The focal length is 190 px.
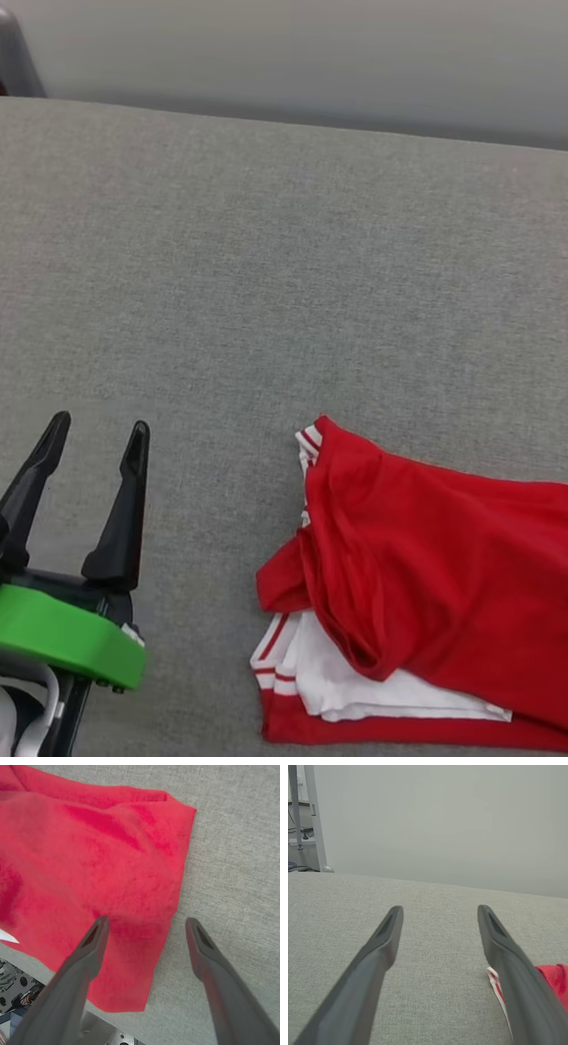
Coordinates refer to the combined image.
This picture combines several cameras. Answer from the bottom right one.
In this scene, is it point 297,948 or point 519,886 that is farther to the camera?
point 519,886

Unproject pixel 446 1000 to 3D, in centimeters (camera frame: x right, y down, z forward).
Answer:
(2.1, 10.7, 21.5)

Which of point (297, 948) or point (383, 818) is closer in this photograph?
point (297, 948)

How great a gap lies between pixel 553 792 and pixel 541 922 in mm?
419

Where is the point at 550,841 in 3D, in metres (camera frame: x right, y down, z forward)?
(0.402, -0.208, 0.600)

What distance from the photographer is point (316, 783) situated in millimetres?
556

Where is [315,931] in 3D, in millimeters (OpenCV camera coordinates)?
(-162, 38, 276)

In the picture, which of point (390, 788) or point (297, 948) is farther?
point (390, 788)

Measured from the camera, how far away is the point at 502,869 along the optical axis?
66.7cm

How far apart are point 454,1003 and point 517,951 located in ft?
0.551

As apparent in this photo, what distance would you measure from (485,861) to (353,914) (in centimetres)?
49.6

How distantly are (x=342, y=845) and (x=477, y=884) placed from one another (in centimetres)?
50.6

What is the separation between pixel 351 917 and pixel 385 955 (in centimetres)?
25.1

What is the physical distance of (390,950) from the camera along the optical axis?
0.272ft

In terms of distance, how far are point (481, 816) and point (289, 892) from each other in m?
0.540

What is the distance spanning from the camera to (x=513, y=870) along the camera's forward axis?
66.5 centimetres

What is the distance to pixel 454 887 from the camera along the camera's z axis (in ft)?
1.475

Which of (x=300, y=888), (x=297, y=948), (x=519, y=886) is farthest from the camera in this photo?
(x=519, y=886)

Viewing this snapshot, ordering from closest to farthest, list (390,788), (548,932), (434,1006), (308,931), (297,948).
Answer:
(434,1006) < (297,948) < (308,931) < (548,932) < (390,788)

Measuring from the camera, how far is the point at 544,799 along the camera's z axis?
53.2cm

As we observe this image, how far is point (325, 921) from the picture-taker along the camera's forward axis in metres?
0.296

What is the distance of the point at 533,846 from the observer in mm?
612

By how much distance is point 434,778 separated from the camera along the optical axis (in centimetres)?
52.5
